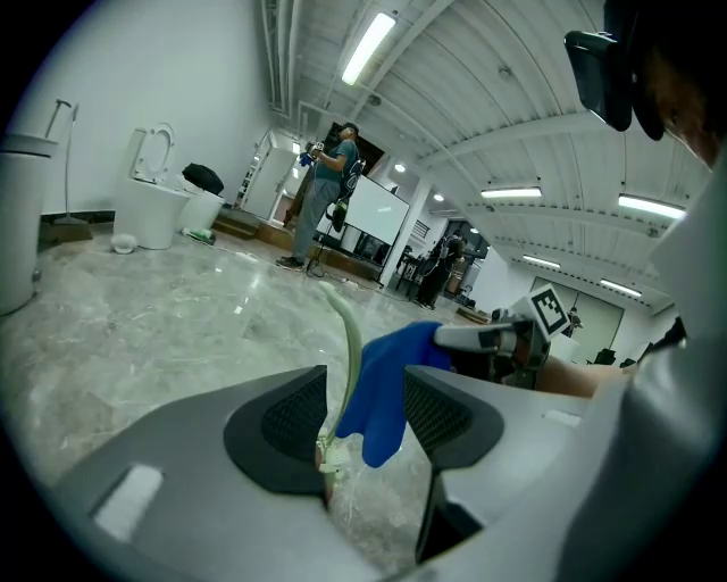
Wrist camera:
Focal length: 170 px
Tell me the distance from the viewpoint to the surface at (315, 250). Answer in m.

Around 3.089 meters.

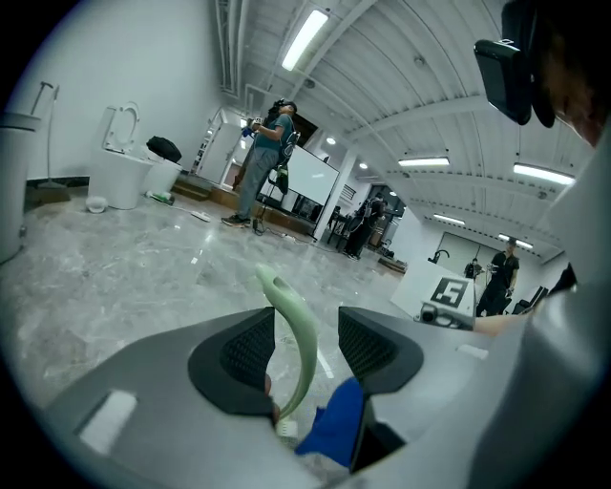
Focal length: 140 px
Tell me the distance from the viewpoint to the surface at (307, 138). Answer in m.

Around 3.876 meters.

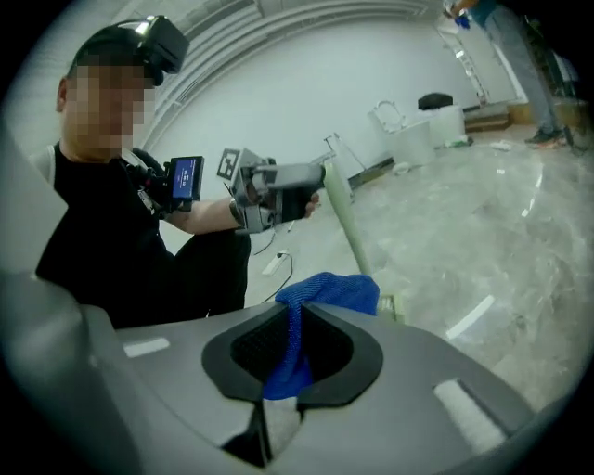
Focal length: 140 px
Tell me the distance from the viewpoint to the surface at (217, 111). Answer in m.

Around 1.466 meters.

